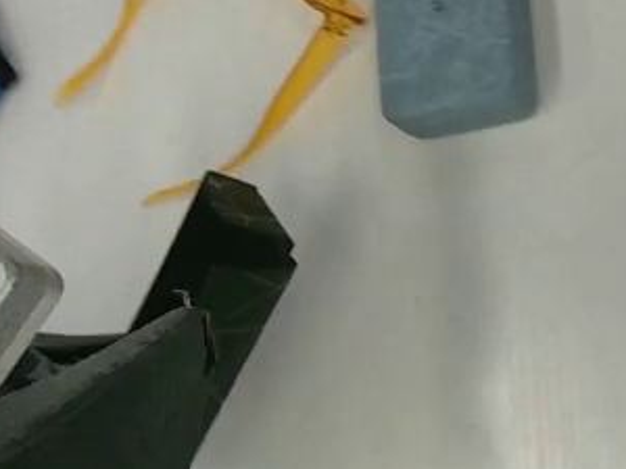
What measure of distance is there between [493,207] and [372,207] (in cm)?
6.3

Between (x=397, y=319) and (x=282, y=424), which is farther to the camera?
(x=282, y=424)

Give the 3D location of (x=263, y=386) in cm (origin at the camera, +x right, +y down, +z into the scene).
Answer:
(-2.3, 7.6, 41.7)

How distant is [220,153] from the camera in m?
0.455

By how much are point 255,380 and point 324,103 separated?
0.475 feet

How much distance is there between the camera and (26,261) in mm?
242

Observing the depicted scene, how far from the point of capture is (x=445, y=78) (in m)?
0.346

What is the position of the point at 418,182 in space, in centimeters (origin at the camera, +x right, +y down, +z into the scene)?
(5.0, -2.5, 38.5)

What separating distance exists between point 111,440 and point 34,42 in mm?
492

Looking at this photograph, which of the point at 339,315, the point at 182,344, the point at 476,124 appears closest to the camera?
the point at 182,344

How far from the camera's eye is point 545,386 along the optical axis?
33.6 centimetres

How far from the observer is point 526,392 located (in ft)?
1.118

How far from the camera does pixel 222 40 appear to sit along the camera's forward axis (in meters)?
0.468

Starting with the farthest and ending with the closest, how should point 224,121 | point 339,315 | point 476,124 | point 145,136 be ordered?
point 145,136 → point 224,121 → point 339,315 → point 476,124

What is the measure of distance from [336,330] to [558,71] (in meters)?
0.160

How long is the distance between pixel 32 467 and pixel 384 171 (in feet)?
1.035

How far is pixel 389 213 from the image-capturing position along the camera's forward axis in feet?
1.283

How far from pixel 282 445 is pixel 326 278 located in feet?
0.276

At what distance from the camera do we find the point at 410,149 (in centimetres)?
39.0

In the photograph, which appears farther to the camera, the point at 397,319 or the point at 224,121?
the point at 224,121

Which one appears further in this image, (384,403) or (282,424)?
(282,424)

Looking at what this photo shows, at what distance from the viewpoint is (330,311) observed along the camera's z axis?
40.1cm

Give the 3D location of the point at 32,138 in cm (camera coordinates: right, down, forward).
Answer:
(-17.2, -6.0, 54.2)
